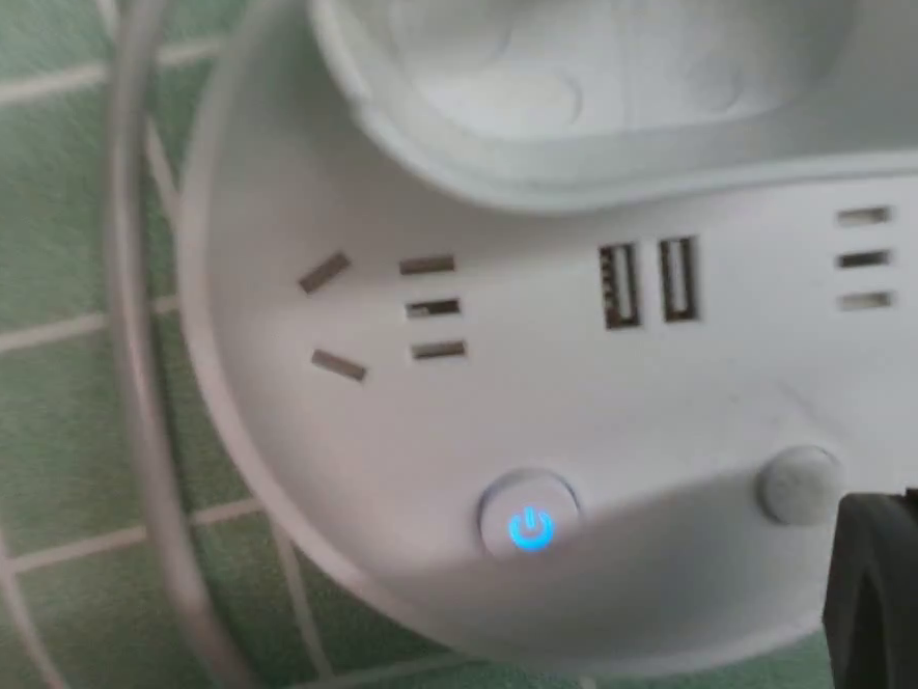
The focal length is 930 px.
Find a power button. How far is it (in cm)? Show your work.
Position in the image: (528, 508)
Opposite edges: (481, 521), (577, 504)
Size in the image = √((577 − 481)² + (521 − 504)²) = 97 px
Actual size ≈ 1.4 cm
Distance = focal length × actual size / size in the image = 930 × 1.4 / 97 = 13.4 cm
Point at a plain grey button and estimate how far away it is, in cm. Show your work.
Position in the image: (800, 488)
Opposite edges: (758, 486), (842, 486)
Size in the image = 842 − 758 = 84 px
Actual size ≈ 1.3 cm
Distance = focal length × actual size / size in the image = 930 × 1.3 / 84 = 14.4 cm
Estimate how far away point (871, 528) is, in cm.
10.5
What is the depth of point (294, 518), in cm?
13.8
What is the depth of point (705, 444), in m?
0.14
